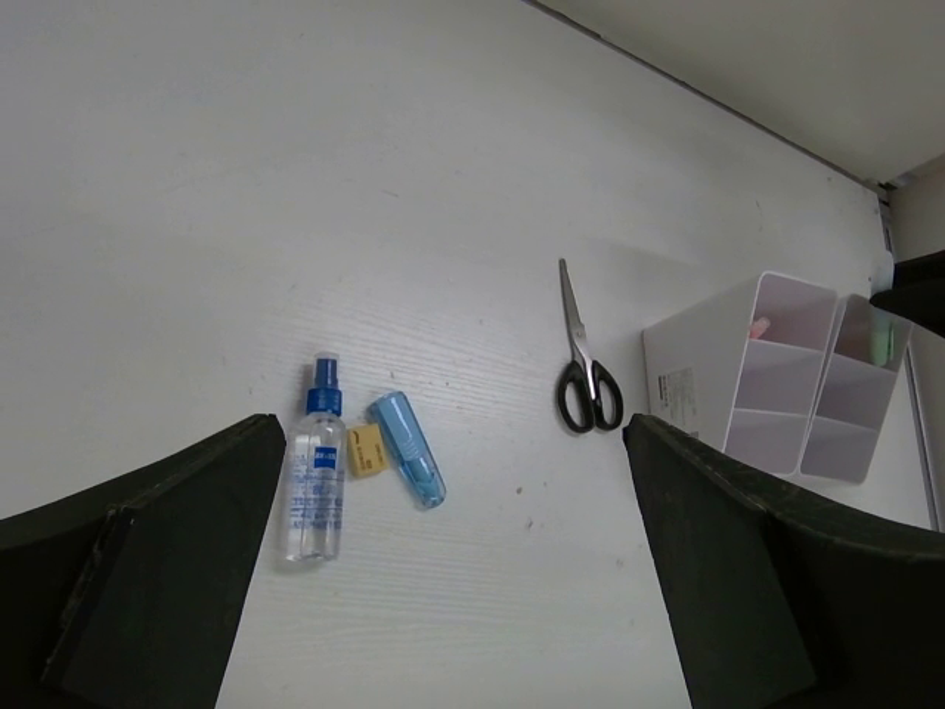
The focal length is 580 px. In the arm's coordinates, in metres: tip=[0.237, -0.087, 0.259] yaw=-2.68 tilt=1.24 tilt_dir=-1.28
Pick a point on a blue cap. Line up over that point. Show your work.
Blue cap: at (392, 412)
Where the gripper would land: (302, 495)
Error right in the image ≈ 0.058 m
Error up in the image ≈ 0.058 m
Image right, in the arm's axes = (cos(yaw), sin(yaw)) = (cos(-2.68), sin(-2.68)) = (-0.895, -0.445)
Image up, in the arm's axes = (-sin(yaw), cos(yaw)) = (0.445, -0.895)
Move = error right · image right + error up · image up = 0.058 · (-0.895, -0.445) + 0.058 · (0.445, -0.895) = (-0.026, -0.078) m
Goal = tip + move = (0.237, -0.087) + (-0.026, -0.078) = (0.211, -0.165) m
Length of the move = √((-0.026)² + (-0.078)²) = 0.082 m
Lined up to begin with (within 0.02 m)? 0.082 ≥ 0.02, so no
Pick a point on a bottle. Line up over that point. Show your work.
Bottle: at (313, 468)
Where the gripper would land: (302, 495)
Error right in the image ≈ 0.005 m
Error up in the image ≈ 0.015 m
Image right, in the arm's axes = (cos(yaw), sin(yaw)) = (cos(-2.68), sin(-2.68)) = (-0.895, -0.445)
Image up, in the arm's axes = (-sin(yaw), cos(yaw)) = (0.445, -0.895)
Move = error right · image right + error up · image up = 0.005 · (-0.895, -0.445) + 0.015 · (0.445, -0.895) = (0.002, -0.016) m
Goal = tip + move = (0.237, -0.087) + (0.002, -0.016) = (0.239, -0.103) m
Length of the move = √(0.002² + (-0.016)²) = 0.016 m
Lined up to begin with (within 0.02 m)? 0.016 < 0.02, so yes
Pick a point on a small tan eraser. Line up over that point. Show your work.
Small tan eraser: at (365, 443)
Where the gripper would land: (302, 495)
Error right in the image ≈ 0.041 m
Error up in the image ≈ 0.035 m
Image right, in the arm's axes = (cos(yaw), sin(yaw)) = (cos(-2.68), sin(-2.68)) = (-0.895, -0.445)
Image up, in the arm's axes = (-sin(yaw), cos(yaw)) = (0.445, -0.895)
Move = error right · image right + error up · image up = 0.041 · (-0.895, -0.445) + 0.035 · (0.445, -0.895) = (-0.021, -0.050) m
Goal = tip + move = (0.237, -0.087) + (-0.021, -0.050) = (0.216, -0.137) m
Length of the move = √((-0.021)² + (-0.050)²) = 0.054 m
Lined up to begin with (within 0.02 m)? 0.054 ≥ 0.02, so no
